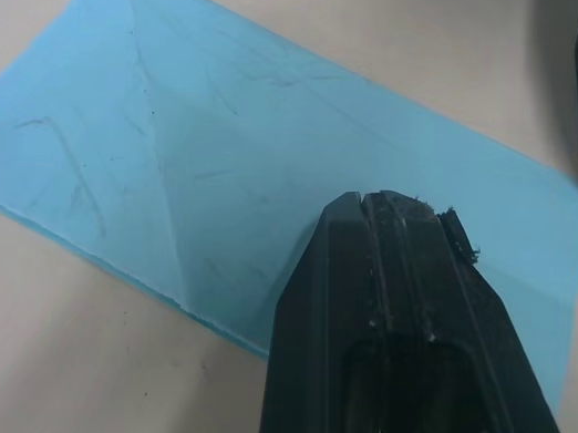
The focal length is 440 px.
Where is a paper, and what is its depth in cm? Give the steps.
Pixel: (163, 135)
Edges: (227, 336), (356, 75)
Apparent size = √((356 − 227)² + (336 − 75)²) = 291 px
Physical size ≈ 7.2 cm
Distance = focal length × physical size / apparent size = 440 × 7.2 / 291 = 10.9 cm
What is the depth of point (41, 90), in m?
0.104
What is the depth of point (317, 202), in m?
0.101
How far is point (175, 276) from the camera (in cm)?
9.0
